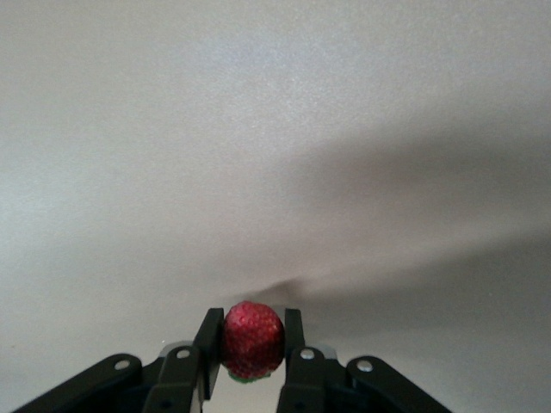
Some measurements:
Point column 356, row 343 sits six inches from the camera.
In camera coordinates, point column 470, row 249 has a depth of five inches.
Of point column 344, row 33 and point column 353, row 255, nearest the camera position is point column 344, row 33.
For point column 34, row 124 versus point column 325, row 215, the deeper object is point column 34, row 124.
Along the camera's viewing axis, point column 257, row 199 is six inches out.
As the crow flies, point column 257, row 199 to point column 470, row 249 is four inches.
The Euclidean distance from point column 344, row 33 to point column 353, row 255 measures four inches.
The Euclidean distance from point column 325, row 215 to point column 356, row 343 measures three inches.
